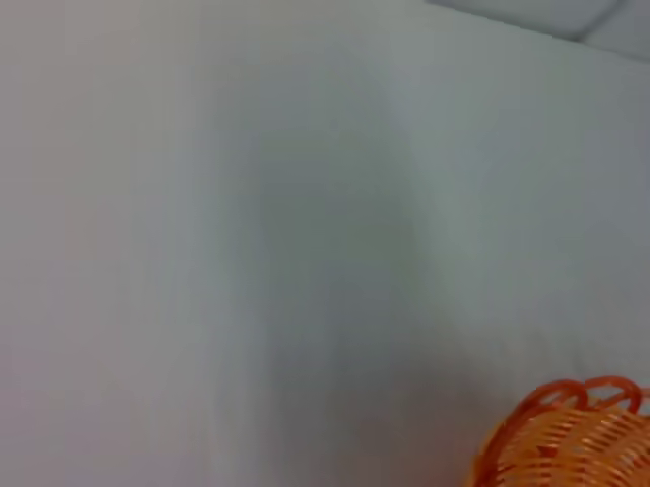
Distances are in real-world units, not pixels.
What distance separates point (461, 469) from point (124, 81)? The distance is about 23.5 centimetres.
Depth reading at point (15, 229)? 24.2 centimetres from the camera.
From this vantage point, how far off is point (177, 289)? Somewhere near 25.7 centimetres.
